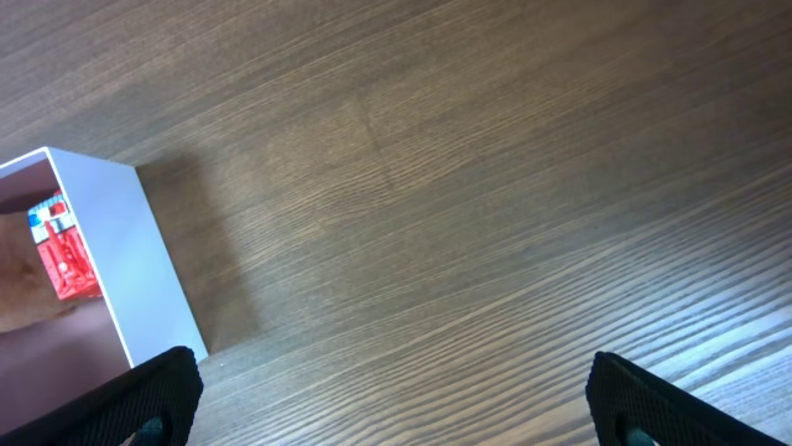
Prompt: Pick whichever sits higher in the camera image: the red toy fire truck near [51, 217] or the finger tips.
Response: The red toy fire truck near [51, 217]

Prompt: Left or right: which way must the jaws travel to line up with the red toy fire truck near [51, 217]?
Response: Left

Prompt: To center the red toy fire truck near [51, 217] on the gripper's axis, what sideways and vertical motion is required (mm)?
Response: 258 mm left, then 50 mm down

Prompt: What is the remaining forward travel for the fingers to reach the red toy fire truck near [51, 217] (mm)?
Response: ~199 mm

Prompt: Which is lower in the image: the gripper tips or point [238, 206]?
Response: The gripper tips

